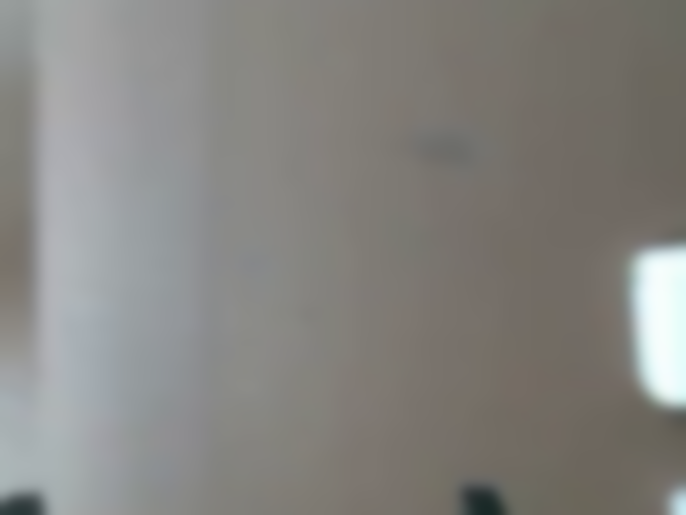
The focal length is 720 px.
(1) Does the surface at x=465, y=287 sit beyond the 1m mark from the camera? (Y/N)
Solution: N.
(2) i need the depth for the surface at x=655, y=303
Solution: Approx. 0.495m.
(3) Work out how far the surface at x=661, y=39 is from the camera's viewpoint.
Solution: Approx. 0.491m.
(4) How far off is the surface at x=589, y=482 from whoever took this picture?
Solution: Approx. 0.540m.
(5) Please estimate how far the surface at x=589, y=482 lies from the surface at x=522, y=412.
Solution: Approx. 0.073m.
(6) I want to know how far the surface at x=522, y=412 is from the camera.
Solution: Approx. 0.534m.
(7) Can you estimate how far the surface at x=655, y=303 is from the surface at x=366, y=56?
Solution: Approx. 0.260m.
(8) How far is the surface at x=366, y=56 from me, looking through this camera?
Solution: Approx. 0.500m.
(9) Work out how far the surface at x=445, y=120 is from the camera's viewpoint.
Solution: Approx. 0.505m.
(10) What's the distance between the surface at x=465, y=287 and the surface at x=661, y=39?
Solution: Approx. 0.212m.
